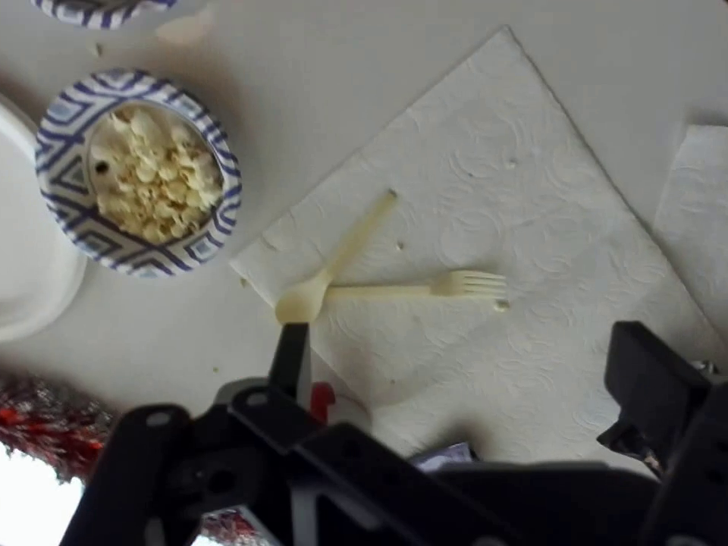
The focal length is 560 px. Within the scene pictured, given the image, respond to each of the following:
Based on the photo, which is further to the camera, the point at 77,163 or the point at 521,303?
the point at 521,303

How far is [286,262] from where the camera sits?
1.530 ft

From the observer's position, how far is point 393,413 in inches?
20.53

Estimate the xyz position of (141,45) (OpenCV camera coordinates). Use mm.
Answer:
(-163, -167, 406)

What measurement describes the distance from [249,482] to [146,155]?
365 mm

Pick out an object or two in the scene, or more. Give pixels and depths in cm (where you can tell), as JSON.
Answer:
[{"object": "packet", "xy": [632, 440]}, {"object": "paper towel", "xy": [512, 205], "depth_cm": 44.4}]

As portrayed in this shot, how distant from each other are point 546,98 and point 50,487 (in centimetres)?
58.0

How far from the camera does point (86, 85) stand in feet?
1.261

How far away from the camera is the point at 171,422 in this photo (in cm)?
10.5

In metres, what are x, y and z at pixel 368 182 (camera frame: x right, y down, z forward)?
(0.004, -0.072, 0.440)

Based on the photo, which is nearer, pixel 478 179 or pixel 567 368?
pixel 478 179

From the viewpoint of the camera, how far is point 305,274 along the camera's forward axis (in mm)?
470

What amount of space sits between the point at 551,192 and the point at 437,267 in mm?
107

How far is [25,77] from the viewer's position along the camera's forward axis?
0.416m

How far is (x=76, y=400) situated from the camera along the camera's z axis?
515 millimetres

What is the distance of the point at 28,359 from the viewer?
0.507m

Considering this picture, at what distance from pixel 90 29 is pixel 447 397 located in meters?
0.416
